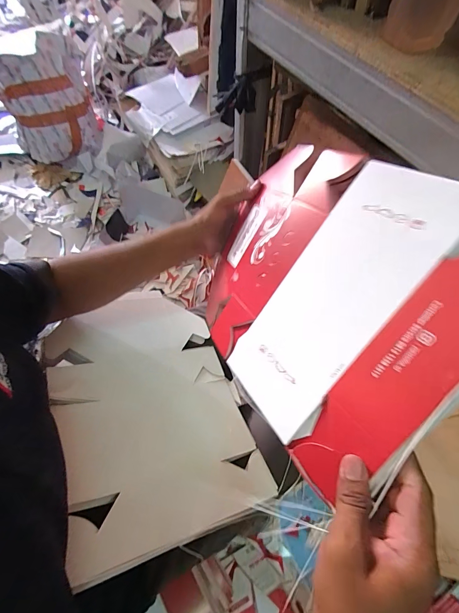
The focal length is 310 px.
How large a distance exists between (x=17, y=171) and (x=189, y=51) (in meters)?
0.954

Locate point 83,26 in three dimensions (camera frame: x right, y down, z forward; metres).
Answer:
(-0.816, -1.557, 1.708)

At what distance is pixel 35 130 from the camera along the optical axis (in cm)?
125.6

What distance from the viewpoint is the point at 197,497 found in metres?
0.385

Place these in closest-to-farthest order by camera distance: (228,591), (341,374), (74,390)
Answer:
(341,374)
(74,390)
(228,591)

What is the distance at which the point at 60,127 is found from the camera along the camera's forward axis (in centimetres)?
127.3

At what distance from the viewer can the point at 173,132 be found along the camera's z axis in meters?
1.131

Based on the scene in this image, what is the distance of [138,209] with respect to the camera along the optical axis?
1.289m

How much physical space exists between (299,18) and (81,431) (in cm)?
68.5

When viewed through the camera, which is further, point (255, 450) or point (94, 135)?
point (94, 135)

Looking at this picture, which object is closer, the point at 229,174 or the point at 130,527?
the point at 130,527

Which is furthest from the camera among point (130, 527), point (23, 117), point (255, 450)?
point (23, 117)

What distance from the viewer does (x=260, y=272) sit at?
0.388m

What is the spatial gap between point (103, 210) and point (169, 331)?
38.39 inches

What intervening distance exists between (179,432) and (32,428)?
0.196 metres

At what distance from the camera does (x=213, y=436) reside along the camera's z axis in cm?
45.7

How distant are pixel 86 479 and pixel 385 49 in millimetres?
664

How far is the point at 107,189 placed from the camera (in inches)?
52.23

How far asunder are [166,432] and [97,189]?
124.1 cm

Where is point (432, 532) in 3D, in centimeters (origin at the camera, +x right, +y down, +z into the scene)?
(13.2, 14.7, 20.5)

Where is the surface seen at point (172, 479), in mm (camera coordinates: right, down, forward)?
(-72, 219, 387)

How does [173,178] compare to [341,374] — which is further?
[173,178]

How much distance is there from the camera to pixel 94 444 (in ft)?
1.258
